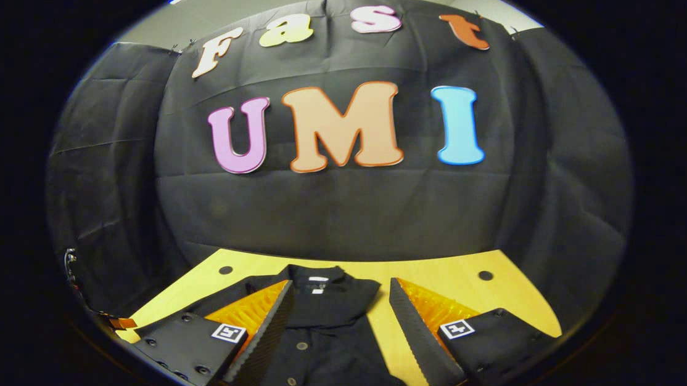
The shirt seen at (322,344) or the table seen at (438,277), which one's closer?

the shirt

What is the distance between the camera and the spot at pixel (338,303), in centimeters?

36.7 centimeters

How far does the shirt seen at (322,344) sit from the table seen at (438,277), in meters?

0.392 meters

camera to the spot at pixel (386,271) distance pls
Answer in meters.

0.557 meters

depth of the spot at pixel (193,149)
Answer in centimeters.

71.3 centimeters

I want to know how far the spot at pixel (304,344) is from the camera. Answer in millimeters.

265 millimeters

